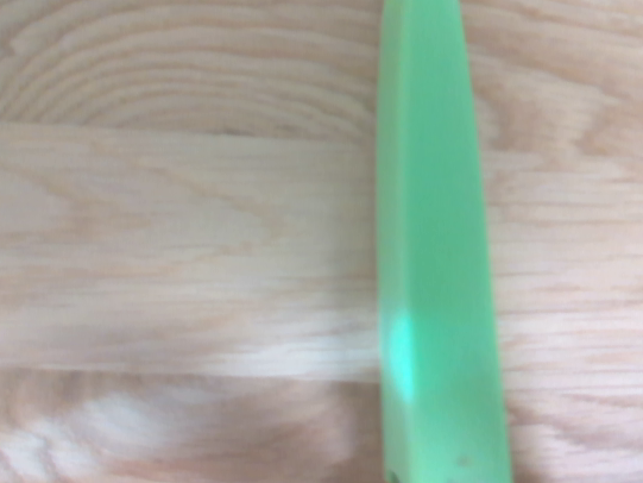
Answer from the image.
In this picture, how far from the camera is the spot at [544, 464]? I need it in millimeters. 165mm
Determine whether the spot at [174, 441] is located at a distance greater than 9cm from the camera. yes
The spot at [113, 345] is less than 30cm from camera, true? yes
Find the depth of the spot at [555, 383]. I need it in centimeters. 16.6cm
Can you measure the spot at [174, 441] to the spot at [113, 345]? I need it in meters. 0.025m
